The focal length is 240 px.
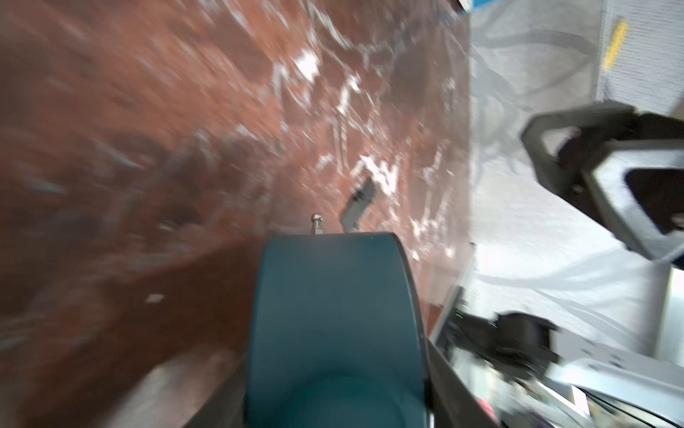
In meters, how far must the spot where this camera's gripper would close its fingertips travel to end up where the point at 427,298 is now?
0.30

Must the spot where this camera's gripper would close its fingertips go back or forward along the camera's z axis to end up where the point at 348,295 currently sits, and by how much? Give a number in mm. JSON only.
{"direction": "back", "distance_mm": 20}

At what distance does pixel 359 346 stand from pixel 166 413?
0.295 ft

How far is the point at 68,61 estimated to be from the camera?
0.07 meters

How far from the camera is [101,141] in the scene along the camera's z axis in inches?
3.11

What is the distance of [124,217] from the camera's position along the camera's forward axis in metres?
0.08

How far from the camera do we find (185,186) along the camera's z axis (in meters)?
0.10

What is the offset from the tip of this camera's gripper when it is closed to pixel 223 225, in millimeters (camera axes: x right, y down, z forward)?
(-55, -45, 17)

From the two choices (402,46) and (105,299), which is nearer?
(105,299)

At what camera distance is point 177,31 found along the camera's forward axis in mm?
95

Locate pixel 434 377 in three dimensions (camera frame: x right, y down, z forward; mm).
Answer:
(27, 45, 70)

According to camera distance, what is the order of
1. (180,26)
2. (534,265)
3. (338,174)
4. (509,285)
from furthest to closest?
1. (509,285)
2. (534,265)
3. (338,174)
4. (180,26)

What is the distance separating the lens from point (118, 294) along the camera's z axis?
0.08 metres

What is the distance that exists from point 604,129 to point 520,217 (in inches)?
21.85

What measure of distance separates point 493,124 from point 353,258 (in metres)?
0.70

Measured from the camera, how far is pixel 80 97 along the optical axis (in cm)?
7.5

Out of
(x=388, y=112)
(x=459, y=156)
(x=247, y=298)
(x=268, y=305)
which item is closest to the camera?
(x=268, y=305)

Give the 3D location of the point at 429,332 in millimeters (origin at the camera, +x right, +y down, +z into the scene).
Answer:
(139, 176, 377)

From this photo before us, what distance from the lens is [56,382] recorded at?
0.07 metres

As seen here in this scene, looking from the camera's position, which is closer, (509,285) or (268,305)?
(268,305)

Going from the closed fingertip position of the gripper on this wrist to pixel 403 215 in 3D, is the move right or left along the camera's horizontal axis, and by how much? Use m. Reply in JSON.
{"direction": "right", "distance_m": 0.073}

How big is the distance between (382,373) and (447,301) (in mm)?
454

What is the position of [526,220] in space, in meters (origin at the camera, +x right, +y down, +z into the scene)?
(0.483, 0.020, 0.625)

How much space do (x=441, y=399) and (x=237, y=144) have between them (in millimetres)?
121

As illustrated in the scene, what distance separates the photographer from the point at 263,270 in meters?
0.08

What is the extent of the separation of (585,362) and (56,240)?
0.53 metres
